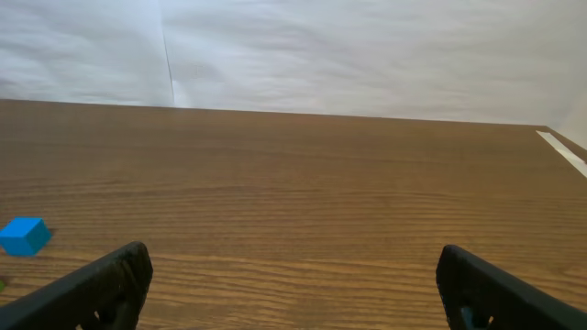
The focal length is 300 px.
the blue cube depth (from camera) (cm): 28.8
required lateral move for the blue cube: left
